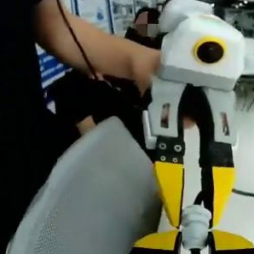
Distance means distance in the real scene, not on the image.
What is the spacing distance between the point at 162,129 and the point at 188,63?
57 mm

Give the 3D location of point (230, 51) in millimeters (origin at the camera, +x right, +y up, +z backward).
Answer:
(71, 59, -109)

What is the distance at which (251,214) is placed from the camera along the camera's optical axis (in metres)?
0.235

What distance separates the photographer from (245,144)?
38.7 cm

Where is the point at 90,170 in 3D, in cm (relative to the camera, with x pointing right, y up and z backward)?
(-6.4, -6.8, -29.1)

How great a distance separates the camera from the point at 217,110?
0.144 metres

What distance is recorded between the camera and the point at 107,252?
0.243 m

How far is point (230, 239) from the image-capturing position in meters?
0.072

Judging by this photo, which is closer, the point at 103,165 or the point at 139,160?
the point at 103,165

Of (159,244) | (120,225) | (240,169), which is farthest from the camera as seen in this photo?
(240,169)

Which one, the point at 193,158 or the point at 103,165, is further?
the point at 193,158

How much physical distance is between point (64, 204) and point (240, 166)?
364 millimetres

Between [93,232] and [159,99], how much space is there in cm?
22.9

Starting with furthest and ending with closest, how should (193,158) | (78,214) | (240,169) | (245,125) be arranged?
(245,125) > (193,158) > (240,169) > (78,214)

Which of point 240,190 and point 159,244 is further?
point 240,190

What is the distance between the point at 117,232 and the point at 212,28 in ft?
1.016

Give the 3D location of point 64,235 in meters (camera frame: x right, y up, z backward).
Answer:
(-0.106, -0.149, -0.221)

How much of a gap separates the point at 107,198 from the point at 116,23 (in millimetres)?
2488

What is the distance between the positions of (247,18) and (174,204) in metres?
5.611

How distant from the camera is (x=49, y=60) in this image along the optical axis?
4.662ft

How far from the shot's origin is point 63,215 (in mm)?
238

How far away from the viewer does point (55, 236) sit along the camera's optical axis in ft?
0.694

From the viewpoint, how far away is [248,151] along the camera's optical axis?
36.6cm
